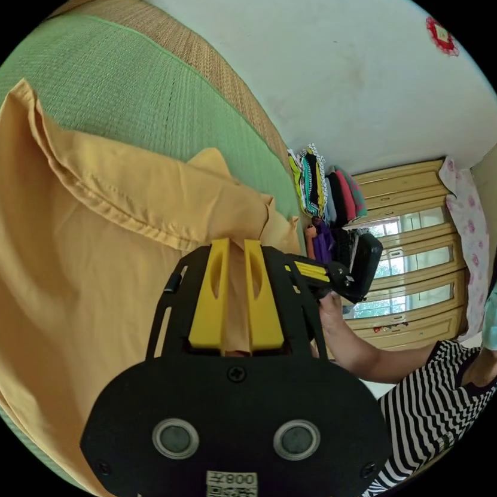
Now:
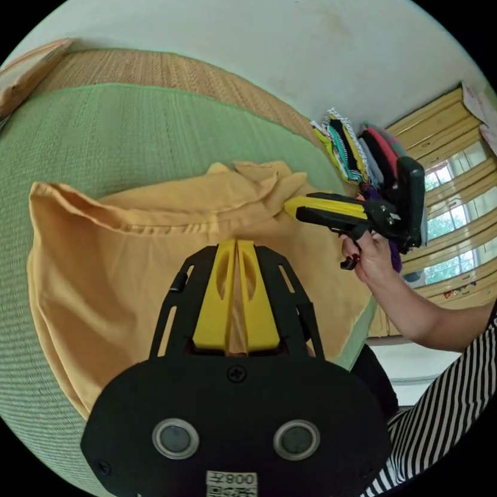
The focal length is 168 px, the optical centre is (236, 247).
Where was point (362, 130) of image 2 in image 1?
[331, 171]
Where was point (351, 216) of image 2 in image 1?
moved
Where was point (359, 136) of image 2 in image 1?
[326, 176]
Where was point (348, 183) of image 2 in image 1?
[304, 213]
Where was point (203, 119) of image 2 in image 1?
[205, 105]
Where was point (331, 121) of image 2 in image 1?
[307, 155]
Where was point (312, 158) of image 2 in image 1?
[282, 181]
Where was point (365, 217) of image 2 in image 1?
moved
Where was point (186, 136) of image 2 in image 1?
[185, 113]
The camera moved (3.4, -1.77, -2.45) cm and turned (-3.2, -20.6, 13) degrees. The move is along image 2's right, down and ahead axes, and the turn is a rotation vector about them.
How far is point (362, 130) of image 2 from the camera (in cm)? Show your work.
In image 1: (331, 171)
Lens distortion: too large to triangulate
Depth ≈ 85.9 cm
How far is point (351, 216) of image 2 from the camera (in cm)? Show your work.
In image 1: it moved, so can't triangulate
Depth ≈ 16.9 cm
